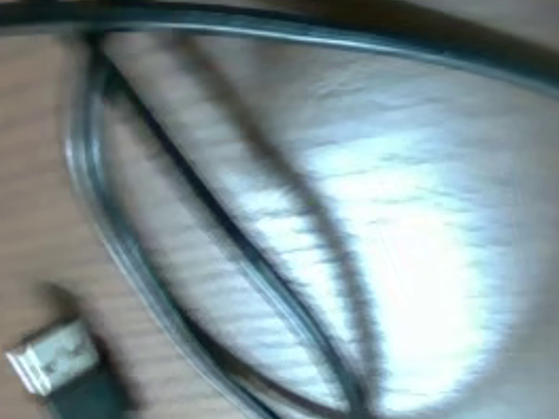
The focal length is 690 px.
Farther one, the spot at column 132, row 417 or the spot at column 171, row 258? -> The spot at column 132, row 417.
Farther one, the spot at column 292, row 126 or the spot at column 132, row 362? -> The spot at column 132, row 362.
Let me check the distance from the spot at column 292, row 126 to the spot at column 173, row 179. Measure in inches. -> About 1.0 inches.
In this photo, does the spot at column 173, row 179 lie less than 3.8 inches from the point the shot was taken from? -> No.
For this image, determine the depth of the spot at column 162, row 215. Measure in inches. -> About 5.2 inches.
